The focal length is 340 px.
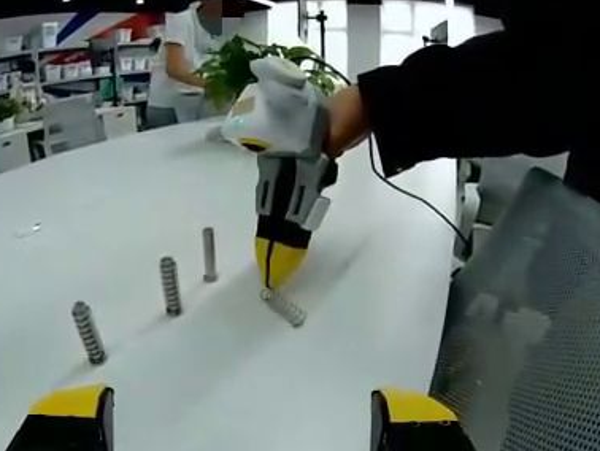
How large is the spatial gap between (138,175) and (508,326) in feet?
2.437

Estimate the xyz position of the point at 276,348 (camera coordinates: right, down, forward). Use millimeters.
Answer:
(-18, 103, 270)

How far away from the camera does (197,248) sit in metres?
0.413

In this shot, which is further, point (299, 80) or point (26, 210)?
point (26, 210)

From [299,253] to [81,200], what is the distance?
491 mm

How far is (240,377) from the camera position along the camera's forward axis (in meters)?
0.237

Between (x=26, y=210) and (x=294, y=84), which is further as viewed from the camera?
(x=26, y=210)

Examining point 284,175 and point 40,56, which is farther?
point 40,56

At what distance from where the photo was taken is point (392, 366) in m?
0.259

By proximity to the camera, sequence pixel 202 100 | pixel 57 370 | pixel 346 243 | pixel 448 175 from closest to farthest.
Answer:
1. pixel 57 370
2. pixel 346 243
3. pixel 448 175
4. pixel 202 100

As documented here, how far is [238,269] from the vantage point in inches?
14.77

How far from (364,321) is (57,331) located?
11.63 inches

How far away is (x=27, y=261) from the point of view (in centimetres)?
34.3

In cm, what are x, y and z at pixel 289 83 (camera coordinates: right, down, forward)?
(-0.5, -11.0, 24.5)

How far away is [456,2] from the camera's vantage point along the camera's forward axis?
11.880ft

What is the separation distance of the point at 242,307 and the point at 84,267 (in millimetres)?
211

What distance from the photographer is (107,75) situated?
12.127ft

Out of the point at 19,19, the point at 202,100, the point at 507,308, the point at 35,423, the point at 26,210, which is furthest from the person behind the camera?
the point at 19,19

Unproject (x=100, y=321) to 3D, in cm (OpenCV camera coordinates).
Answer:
(-18.7, 9.2, 26.9)

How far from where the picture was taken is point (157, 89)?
4.840 ft

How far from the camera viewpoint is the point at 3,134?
198.2cm

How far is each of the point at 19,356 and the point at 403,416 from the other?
309mm

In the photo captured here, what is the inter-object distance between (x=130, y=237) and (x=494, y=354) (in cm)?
45.7
